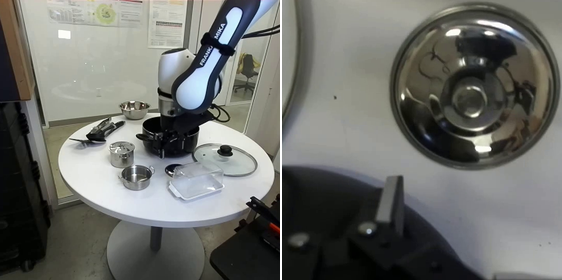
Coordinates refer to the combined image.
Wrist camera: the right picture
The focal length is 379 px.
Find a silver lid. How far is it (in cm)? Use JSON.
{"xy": [475, 131], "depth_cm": 22.1}
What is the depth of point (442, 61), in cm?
20.9
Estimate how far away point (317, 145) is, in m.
0.244
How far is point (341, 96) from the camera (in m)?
0.229
